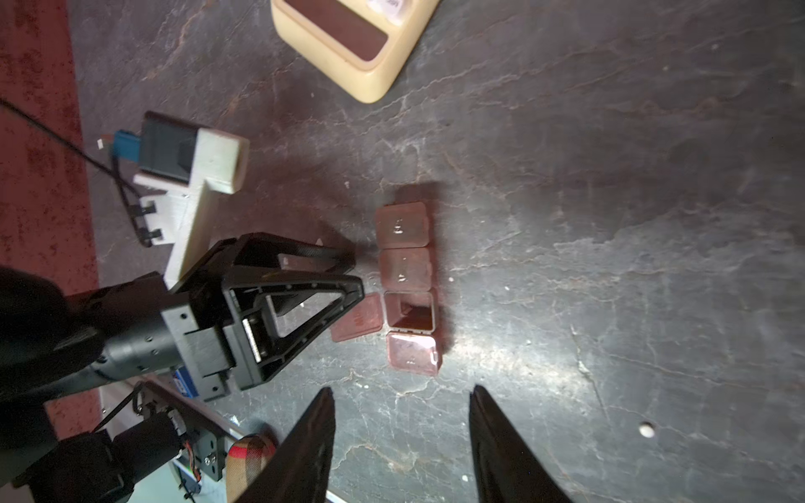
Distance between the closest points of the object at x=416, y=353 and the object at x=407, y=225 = 2.3 inches
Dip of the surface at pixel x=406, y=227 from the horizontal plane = 1 degree
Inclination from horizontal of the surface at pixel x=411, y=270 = 1 degree
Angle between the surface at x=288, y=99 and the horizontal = 0 degrees
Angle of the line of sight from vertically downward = 27 degrees
